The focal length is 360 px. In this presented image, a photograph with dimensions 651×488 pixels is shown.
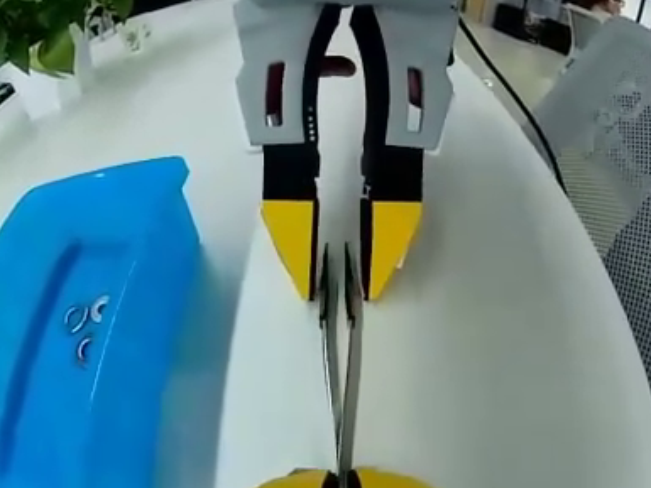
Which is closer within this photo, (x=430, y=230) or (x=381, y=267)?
(x=381, y=267)

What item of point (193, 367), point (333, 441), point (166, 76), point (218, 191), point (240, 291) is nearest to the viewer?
point (333, 441)

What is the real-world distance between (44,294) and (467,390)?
0.235m

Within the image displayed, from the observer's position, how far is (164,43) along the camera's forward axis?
23.29 inches

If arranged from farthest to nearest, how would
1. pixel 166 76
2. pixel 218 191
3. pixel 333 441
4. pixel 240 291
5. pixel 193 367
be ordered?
1. pixel 166 76
2. pixel 218 191
3. pixel 240 291
4. pixel 193 367
5. pixel 333 441

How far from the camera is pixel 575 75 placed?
0.234m

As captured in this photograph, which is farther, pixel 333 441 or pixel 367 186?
pixel 367 186

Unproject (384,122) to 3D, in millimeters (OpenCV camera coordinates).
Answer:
(22, -47, 131)

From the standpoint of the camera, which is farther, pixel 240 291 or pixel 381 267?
pixel 240 291

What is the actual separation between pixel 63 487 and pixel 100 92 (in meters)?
0.527

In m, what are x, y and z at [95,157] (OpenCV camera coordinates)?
(-0.214, -0.091, 0.281)

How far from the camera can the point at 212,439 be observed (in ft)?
0.391

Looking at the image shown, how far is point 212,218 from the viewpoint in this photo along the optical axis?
206 millimetres

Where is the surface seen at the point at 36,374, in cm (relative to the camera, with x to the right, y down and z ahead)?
(-15.6, 6.0, 13.4)

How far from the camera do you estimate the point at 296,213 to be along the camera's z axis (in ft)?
0.459

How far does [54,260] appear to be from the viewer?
18.0 centimetres

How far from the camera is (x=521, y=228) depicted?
19.5 cm

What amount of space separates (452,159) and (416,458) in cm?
20.1

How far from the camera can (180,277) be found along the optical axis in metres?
0.158

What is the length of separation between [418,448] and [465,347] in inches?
2.00

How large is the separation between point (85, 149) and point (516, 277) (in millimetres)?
386

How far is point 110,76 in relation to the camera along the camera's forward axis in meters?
0.483

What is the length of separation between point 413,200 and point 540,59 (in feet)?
14.786
